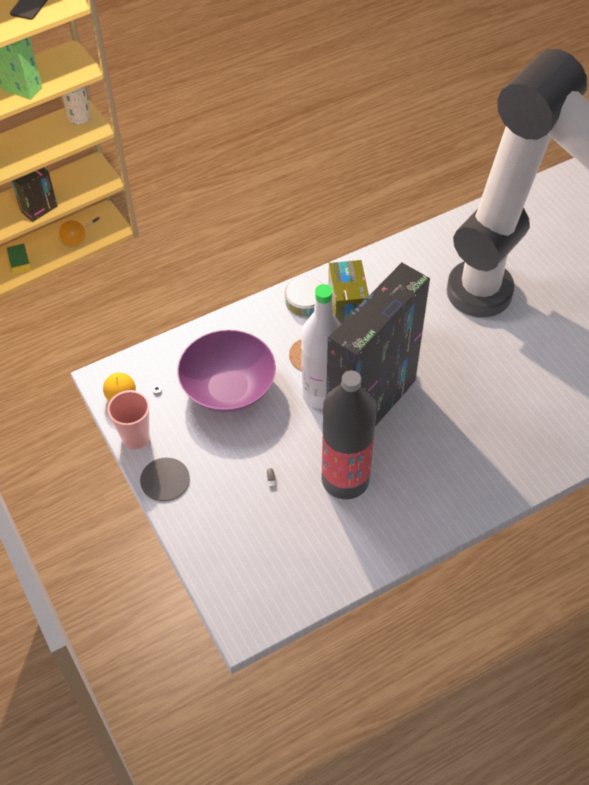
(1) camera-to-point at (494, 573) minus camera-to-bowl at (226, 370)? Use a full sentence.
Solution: The depth of the point at (494, 573) minus the depth of the bowl at (226, 370) comes out to 2.3 ft.
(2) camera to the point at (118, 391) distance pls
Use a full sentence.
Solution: The image puts the point at (118, 391) at a depth of 6.5 ft.
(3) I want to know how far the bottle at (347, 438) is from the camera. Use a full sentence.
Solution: The scene depth at the bottle at (347, 438) is 5.7 ft.
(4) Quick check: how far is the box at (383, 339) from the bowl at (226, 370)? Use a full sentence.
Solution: The distance separating the box at (383, 339) and the bowl at (226, 370) is roughly 1.3 ft.
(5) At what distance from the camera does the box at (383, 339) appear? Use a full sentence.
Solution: The distance between the lens and the box at (383, 339) is 5.9 ft.
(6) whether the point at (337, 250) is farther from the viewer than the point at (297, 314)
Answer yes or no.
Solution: yes
